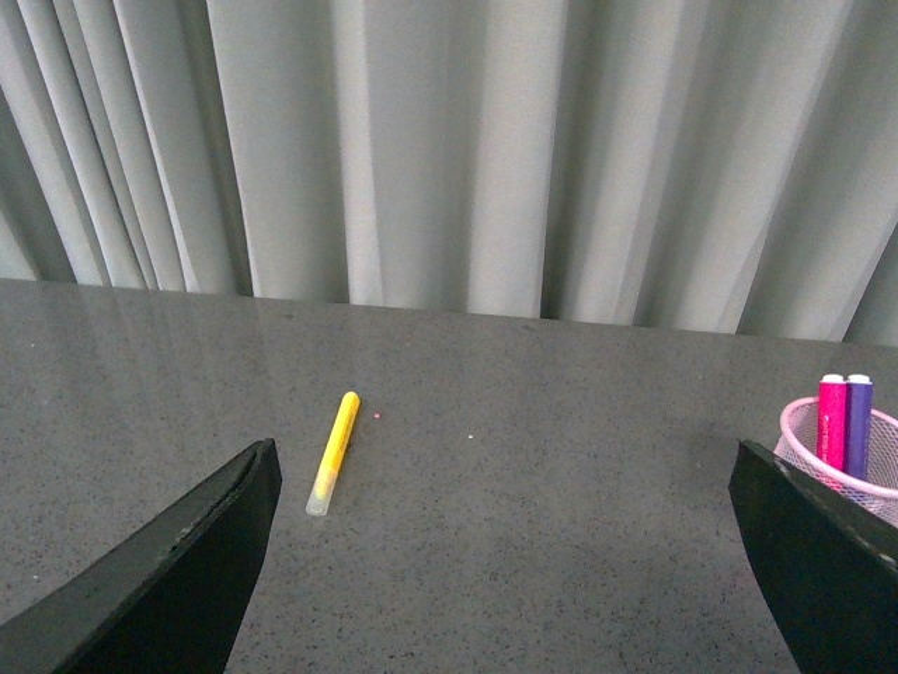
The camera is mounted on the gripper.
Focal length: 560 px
| the yellow marker located at (319, 499) distance along gripper axis | 0.22 metres. |
| the yellow marker located at (319, 499) lateral displacement from the gripper axis | Left by 0.10 metres. |
| the pink pen located at (834, 389) lateral displacement from the gripper axis | Right by 0.25 metres. |
| the pink pen located at (834, 389) depth along approach from fingertips | 0.23 metres. |
